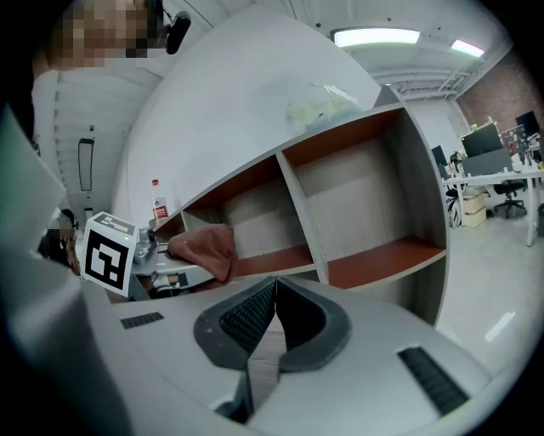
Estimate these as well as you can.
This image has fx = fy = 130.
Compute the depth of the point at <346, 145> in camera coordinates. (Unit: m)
0.262 meters.
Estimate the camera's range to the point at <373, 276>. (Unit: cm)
18.9 centimeters.
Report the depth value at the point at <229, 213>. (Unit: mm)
422 millimeters.
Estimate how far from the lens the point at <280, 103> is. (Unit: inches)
12.9 inches.
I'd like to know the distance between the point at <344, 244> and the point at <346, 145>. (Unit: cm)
25.0 centimeters.
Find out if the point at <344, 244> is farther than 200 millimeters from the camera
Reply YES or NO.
YES.
